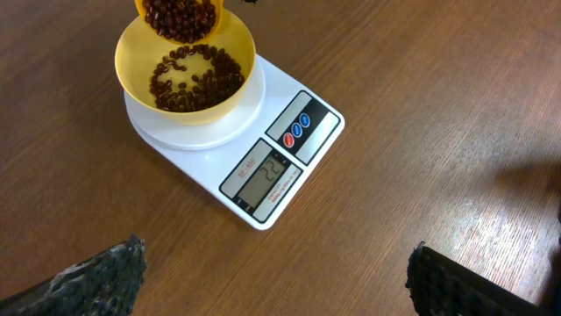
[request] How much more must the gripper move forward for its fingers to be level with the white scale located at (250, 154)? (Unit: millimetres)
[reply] 188 millimetres
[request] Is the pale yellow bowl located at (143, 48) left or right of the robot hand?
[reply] left
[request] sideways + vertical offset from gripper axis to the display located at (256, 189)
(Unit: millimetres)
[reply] left by 23 millimetres, down by 77 millimetres
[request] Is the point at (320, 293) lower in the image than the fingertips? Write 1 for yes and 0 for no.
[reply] 1
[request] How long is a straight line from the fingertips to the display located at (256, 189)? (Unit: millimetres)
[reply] 185 millimetres
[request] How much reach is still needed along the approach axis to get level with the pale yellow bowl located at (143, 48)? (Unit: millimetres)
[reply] 215 millimetres
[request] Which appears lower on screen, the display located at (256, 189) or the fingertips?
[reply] the fingertips
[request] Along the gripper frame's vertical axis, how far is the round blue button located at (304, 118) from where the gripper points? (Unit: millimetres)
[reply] down by 24 millimetres
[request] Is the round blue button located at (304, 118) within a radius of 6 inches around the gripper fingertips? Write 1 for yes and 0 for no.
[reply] 0
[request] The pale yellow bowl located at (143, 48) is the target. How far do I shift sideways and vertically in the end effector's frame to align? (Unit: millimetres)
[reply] left by 130 millimetres, up by 48 millimetres
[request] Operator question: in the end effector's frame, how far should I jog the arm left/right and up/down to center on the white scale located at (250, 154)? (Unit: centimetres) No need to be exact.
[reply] left by 3 centimetres, down by 5 centimetres
